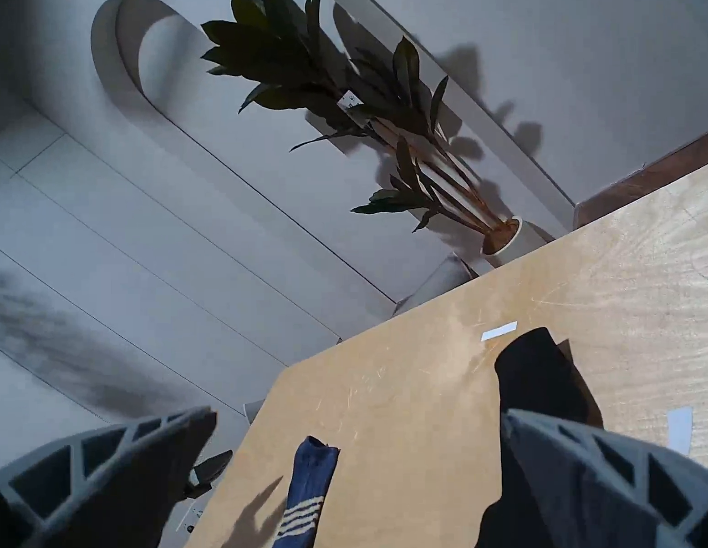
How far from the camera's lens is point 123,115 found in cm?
229.5

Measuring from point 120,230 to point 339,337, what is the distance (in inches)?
60.18

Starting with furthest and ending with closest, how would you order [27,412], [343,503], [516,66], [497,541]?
1. [27,412]
2. [516,66]
3. [343,503]
4. [497,541]

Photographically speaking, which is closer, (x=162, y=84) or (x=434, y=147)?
(x=434, y=147)

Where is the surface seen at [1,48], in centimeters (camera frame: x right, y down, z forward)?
(-205.6, -133.3, 224.7)

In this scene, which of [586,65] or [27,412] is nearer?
[586,65]

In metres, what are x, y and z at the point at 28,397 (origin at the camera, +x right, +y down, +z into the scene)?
(-1.571, 0.588, 1.949)

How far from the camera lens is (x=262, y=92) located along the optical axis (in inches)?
60.67

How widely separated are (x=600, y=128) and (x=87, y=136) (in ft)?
8.85

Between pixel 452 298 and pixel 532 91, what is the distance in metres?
1.41

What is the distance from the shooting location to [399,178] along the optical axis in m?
1.92

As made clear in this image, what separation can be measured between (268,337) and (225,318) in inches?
11.50

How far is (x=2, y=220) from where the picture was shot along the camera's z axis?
2.17m

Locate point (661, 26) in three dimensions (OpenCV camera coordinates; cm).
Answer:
(100.2, -81.7, 127.9)

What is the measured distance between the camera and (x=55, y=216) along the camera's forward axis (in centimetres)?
233.3

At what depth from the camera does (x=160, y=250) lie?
2.60 meters

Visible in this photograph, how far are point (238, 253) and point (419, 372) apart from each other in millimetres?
2444

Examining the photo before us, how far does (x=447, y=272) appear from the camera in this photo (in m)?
2.12

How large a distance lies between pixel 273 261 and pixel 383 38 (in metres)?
1.52

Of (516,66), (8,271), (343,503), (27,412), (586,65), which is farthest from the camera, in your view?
(8,271)

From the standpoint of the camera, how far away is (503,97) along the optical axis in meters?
1.69

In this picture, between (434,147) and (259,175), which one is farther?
(259,175)

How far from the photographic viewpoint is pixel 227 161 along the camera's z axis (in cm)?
252.5
